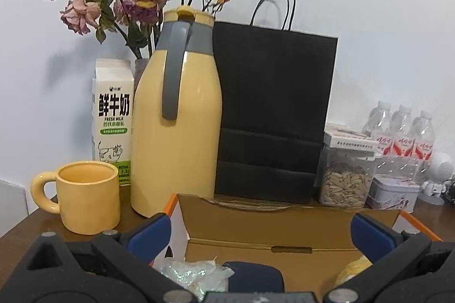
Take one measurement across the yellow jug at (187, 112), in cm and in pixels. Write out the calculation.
Physical span ≈ 12.9 cm
Edge pixels: (133, 109), (221, 114)
Apparent span = √((221 - 133)² + (114 - 109)²) = 88 px
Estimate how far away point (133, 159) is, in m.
0.39
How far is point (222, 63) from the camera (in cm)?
50.3
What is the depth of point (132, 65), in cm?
48.2
